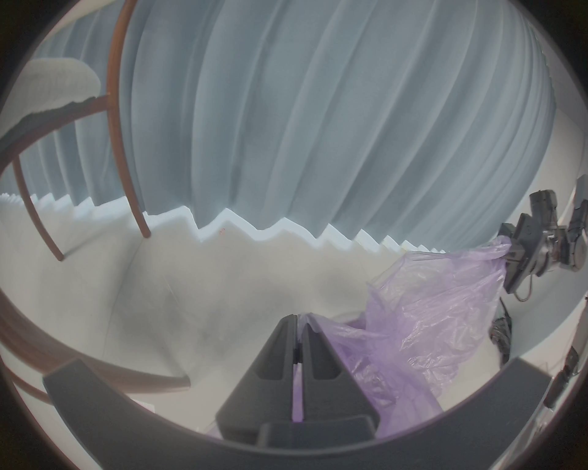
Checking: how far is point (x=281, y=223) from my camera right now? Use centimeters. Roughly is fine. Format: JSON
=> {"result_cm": 62}
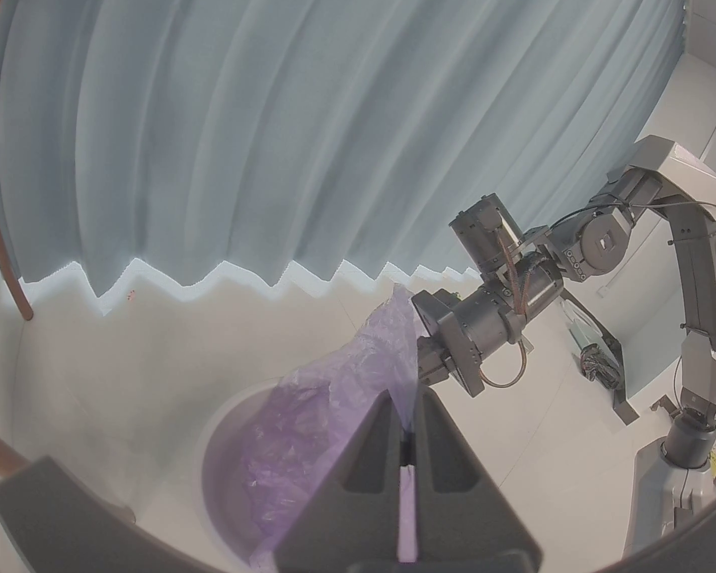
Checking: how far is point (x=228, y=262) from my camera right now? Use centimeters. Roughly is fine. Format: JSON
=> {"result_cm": 67}
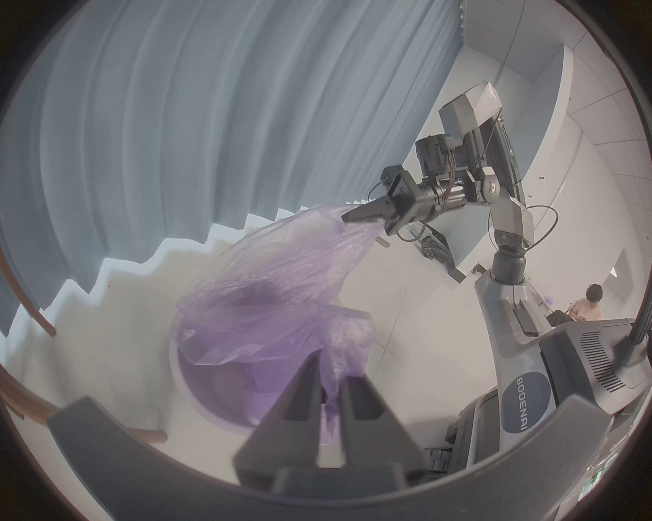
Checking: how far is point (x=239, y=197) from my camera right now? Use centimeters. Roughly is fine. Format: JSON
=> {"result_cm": 60}
